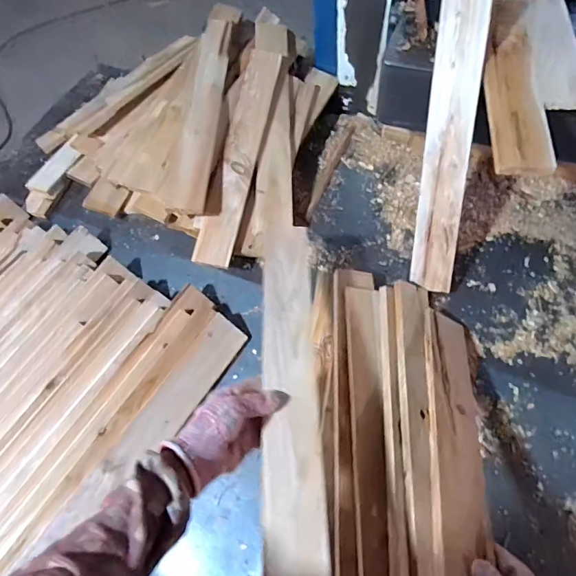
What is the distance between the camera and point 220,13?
981mm

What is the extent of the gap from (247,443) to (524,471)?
406mm

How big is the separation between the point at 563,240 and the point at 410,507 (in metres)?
0.56

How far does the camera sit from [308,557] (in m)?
0.44

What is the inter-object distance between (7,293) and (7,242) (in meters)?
0.12

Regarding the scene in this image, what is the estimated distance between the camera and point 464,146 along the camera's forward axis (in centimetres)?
67.2

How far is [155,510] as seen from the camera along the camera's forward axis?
401 mm

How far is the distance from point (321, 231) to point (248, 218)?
14.5 centimetres

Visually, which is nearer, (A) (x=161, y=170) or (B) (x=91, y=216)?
(A) (x=161, y=170)

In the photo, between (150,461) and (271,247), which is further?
(271,247)

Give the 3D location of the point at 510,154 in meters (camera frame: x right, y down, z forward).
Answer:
(0.281, -0.168, 0.549)

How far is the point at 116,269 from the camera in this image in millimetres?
796

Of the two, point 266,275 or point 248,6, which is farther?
point 248,6

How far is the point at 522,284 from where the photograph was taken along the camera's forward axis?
761 millimetres

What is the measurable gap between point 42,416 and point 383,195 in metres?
0.72

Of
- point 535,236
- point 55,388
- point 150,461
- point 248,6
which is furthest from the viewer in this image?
point 248,6

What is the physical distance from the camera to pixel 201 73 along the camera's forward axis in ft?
2.84

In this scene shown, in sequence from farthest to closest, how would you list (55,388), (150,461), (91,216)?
(91,216) → (55,388) → (150,461)

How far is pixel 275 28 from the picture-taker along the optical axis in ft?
3.04

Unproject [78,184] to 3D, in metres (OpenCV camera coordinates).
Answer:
(-0.466, -0.229, 0.964)

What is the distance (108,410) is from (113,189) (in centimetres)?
44.6

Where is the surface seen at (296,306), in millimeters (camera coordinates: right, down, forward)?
(12, 26, 613)

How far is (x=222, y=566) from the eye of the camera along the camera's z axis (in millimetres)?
604
